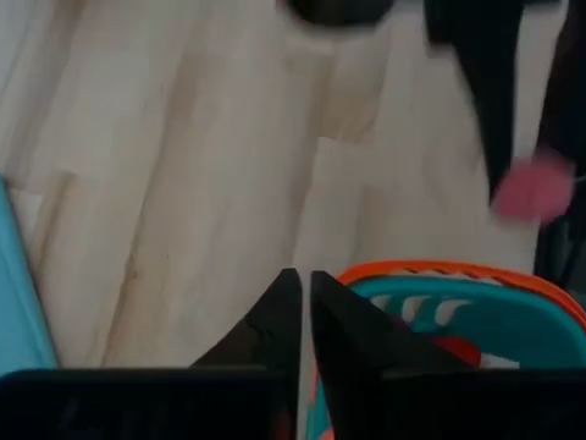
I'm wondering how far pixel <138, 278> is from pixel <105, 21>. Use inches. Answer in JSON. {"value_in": 9.9}
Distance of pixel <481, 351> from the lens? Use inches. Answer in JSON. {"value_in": 12.3}
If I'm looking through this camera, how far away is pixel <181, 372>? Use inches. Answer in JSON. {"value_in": 1.4}
